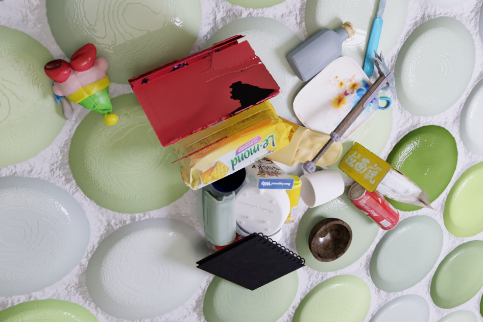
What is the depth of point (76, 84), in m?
0.796
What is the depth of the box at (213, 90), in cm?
80.9
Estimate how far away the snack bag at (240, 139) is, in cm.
94.5
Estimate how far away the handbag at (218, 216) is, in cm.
103.4
